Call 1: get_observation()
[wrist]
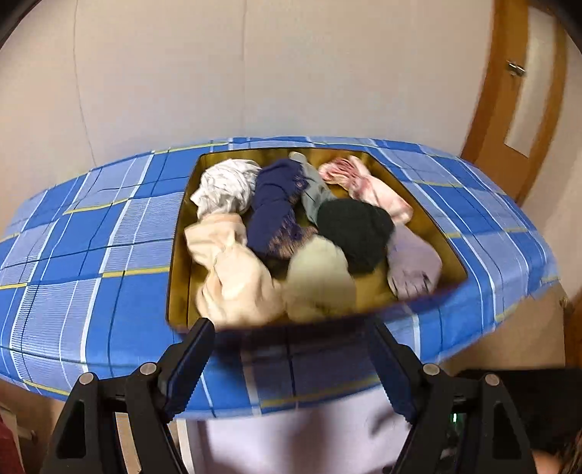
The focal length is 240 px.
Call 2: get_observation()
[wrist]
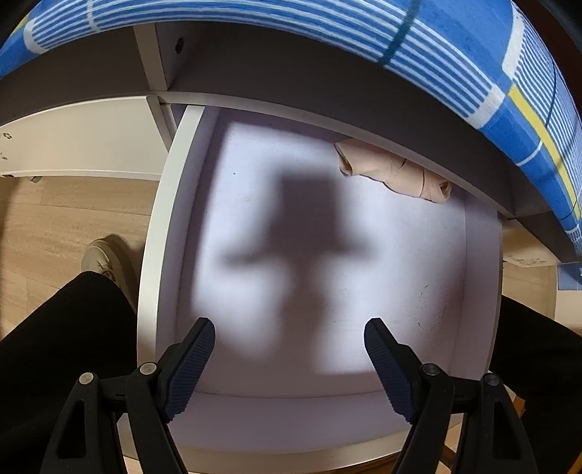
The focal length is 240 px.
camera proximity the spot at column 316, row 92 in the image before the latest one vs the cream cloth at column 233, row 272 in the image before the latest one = The cream cloth at column 233, row 272 in the image before the latest one
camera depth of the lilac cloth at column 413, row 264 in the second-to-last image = 21.7 centimeters
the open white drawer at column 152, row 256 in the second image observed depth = 13.0 centimeters
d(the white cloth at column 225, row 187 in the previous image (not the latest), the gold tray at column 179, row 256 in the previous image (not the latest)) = 9.8 centimeters
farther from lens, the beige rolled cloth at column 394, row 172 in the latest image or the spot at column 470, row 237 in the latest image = The spot at column 470, row 237 in the latest image
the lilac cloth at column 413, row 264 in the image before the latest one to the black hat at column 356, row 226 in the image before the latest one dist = 7.3 centimeters
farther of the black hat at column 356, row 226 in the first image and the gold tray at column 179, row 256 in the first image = The black hat
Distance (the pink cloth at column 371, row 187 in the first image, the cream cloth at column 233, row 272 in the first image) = 20.3 centimeters
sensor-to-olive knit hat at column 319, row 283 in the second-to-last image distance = 18.6 centimeters
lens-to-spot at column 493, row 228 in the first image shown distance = 34.3 centimeters
